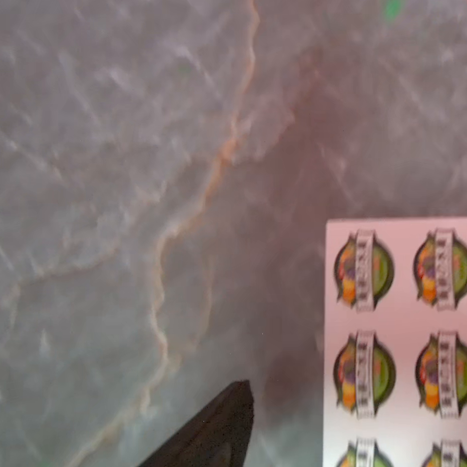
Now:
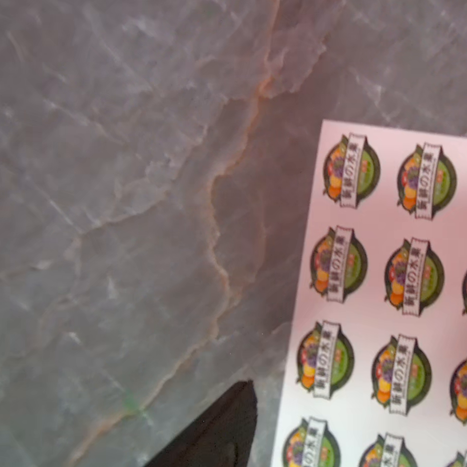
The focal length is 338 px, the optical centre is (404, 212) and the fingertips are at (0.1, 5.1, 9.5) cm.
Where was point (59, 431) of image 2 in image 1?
out of view
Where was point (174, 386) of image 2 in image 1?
[95, 460]
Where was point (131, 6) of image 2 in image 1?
[106, 56]
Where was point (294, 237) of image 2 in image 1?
[240, 307]
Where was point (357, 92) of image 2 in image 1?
[320, 165]
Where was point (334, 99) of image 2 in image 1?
[297, 170]
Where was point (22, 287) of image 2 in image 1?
out of view
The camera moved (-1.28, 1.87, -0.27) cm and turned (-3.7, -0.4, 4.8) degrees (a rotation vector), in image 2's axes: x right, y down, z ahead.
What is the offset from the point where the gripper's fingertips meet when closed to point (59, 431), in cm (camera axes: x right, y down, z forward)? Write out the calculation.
In image 1: out of view, so can't triangulate
Estimated depth: about 11.9 cm
Right of the camera: about -12.2 cm
Down from the camera: about 7.2 cm
From the fingertips = (right, down, depth) - fingertips = (-12.2, 7.2, 11.9) - (0.1, 5.1, 9.5) = (-12.3, 2.1, 2.4) cm
Would the fingertips close on that exact spot? no
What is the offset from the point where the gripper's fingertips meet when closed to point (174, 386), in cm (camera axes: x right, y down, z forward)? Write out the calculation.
In image 1: (95, 460)
Lens distortion: small
Without the rotation = (95, 460) rotated by (3.7, 0.4, -4.8) degrees = (133, 450)
Parallax in y = 450 - 386 = 64 px
Pixels from centre = 450 - 212 = 238 px
Depth = (focal length * move down - pixels from centre * move ahead) / parallax = (338 * 1.87 - 238 * (-0.27)) / 64 = (632.06 - (-64.26)) / 64 = 696.32 / 64 = 10.9 cm
Right of the camera: about -7.4 cm
Down from the camera: about 5.3 cm
From the fingertips = (right, down, depth) - fingertips = (-7.4, 5.3, 10.9) - (0.1, 5.1, 9.5) = (-7.5, 0.2, 1.4) cm
Would the fingertips close on that exact spot? no
